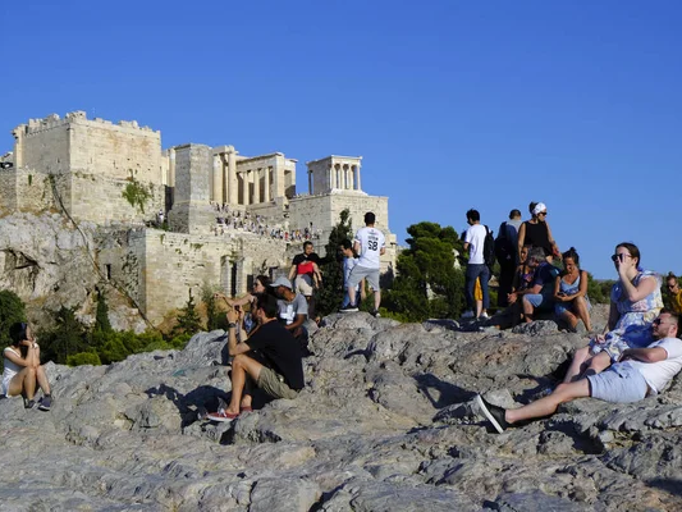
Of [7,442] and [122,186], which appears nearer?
[7,442]

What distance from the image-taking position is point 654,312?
9928mm

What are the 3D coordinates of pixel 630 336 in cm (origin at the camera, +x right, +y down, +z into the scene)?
(230, 63, 948)

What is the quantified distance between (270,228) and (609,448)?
4803 cm

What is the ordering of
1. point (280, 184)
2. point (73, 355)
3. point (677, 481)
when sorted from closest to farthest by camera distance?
point (677, 481) < point (73, 355) < point (280, 184)

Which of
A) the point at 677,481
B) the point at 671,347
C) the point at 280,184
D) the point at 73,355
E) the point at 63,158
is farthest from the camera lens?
the point at 280,184

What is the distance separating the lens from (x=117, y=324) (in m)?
45.6

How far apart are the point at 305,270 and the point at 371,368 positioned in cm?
362

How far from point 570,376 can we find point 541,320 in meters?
2.92

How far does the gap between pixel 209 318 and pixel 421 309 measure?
321 inches

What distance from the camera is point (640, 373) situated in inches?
349

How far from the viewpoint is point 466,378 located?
11.0 m

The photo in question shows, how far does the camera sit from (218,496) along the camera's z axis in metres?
8.06

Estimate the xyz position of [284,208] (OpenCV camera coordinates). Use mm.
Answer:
(-2758, -2351, 58501)

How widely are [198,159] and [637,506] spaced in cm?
4532

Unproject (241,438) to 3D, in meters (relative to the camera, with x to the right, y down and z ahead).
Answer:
(-0.81, 1.49, 9.74)

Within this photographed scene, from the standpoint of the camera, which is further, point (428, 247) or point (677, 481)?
point (428, 247)

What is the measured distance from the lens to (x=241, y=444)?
9641 millimetres

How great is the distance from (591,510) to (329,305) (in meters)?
28.3

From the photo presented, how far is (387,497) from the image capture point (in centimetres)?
753

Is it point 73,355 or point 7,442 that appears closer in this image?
point 7,442

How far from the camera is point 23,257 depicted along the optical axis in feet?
155

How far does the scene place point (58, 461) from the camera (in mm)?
9548
